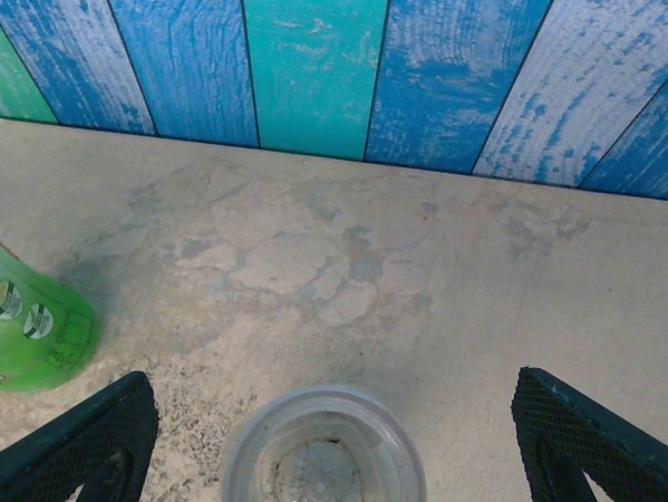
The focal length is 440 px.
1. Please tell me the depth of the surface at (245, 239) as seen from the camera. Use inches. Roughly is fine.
13 in
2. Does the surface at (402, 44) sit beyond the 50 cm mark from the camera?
no
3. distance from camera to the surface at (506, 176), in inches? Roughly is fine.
15 in
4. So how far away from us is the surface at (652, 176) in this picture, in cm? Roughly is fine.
36 cm
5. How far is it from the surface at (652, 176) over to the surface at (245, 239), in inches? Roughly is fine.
13 in
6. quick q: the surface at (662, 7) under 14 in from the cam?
yes
